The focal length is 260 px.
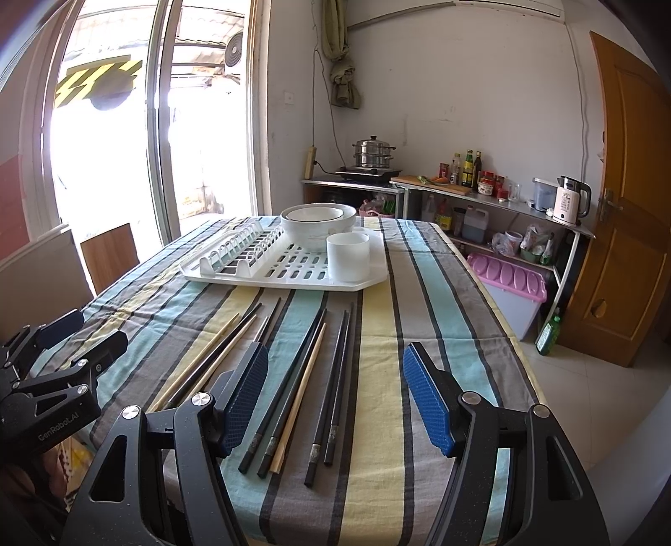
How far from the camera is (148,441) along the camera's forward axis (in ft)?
0.183

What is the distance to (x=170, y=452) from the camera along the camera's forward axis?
6.16 inches

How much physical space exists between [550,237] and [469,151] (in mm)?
748

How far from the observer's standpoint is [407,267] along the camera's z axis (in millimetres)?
474

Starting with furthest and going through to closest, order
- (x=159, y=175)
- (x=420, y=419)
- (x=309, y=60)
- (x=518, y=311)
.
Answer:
1. (x=309, y=60)
2. (x=518, y=311)
3. (x=159, y=175)
4. (x=420, y=419)

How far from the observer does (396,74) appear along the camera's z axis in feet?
4.600

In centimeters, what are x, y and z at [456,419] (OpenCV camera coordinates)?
(4.0, 4.4, 6.8)

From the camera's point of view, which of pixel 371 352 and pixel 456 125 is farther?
pixel 456 125

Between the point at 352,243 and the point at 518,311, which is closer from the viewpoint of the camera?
the point at 352,243

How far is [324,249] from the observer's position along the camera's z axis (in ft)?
1.657

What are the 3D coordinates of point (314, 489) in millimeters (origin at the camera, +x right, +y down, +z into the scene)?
(-14, 157, 149)

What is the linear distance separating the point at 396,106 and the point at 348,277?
176.0cm

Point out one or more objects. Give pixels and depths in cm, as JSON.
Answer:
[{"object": "cup", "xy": [347, 256], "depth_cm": 38.1}, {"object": "pink bin", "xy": [509, 281], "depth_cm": 117.7}, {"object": "wooden chopstick", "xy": [300, 390], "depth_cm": 23.3}]

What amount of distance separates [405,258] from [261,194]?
1.341 m

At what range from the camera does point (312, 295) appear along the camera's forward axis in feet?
1.276

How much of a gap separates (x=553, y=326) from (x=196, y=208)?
13.050 ft

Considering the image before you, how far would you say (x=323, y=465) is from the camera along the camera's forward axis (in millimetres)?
168

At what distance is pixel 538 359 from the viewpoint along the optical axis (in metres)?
1.064
